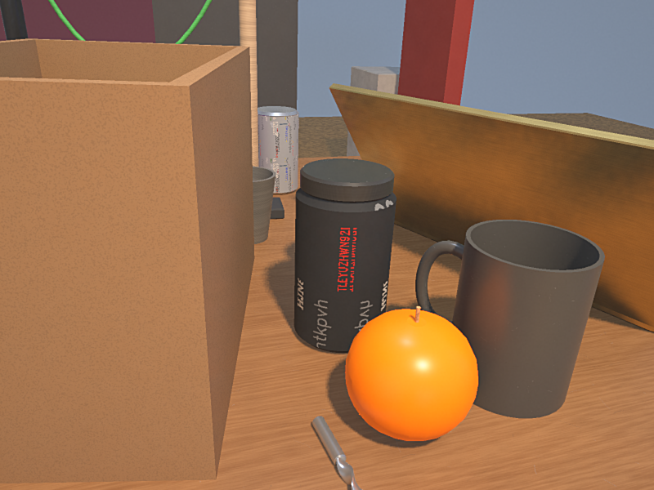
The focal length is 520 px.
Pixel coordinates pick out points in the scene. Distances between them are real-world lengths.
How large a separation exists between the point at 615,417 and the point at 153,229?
332 millimetres

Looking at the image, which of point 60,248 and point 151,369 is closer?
point 60,248

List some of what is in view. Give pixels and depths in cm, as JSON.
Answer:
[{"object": "laptop", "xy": [516, 180], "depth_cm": 44.5}, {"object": "can", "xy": [279, 145], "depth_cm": 74.4}, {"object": "jar", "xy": [342, 249], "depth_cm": 37.4}, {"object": "mug", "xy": [520, 309], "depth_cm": 32.5}]

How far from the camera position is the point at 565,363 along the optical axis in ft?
1.13

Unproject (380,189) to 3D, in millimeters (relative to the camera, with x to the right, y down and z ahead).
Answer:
(38, -39, 368)

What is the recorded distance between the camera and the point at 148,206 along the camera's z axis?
231 mm

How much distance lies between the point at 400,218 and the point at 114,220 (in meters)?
0.47

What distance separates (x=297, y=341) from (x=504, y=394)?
0.547 feet

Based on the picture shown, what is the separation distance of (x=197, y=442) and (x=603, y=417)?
0.27 metres

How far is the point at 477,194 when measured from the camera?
0.50 meters

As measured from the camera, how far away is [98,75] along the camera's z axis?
47.9 cm

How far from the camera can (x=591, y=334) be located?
0.46 m

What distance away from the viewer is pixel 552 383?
1.138 feet

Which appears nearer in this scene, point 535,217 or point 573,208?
point 573,208

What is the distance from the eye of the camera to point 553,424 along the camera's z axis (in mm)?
352

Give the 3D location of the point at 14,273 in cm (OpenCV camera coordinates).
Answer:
(-14.5, 1.3, 24.1)

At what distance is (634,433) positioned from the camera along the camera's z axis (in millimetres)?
347
